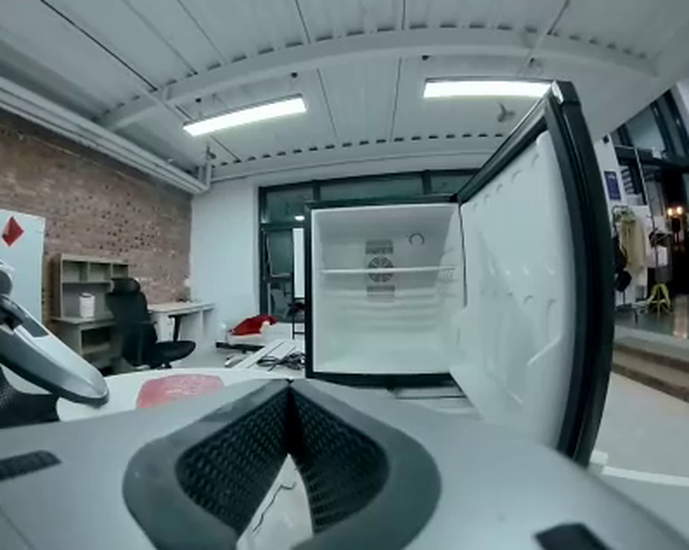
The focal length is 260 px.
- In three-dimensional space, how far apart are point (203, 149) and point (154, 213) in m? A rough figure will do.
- 1.1 m
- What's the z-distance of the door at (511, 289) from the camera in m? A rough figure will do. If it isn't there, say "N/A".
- 0.4 m
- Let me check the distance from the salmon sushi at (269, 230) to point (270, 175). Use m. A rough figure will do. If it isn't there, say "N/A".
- N/A
